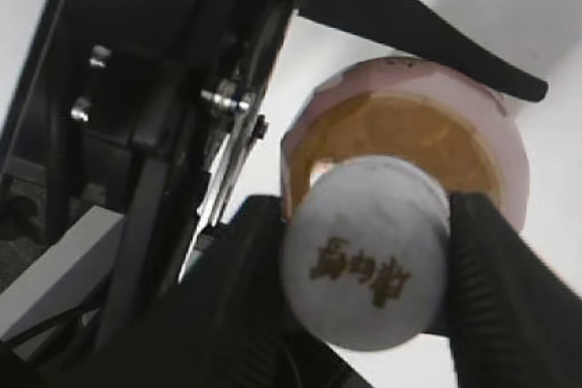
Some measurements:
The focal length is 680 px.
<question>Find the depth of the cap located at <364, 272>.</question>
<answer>109 millimetres</answer>
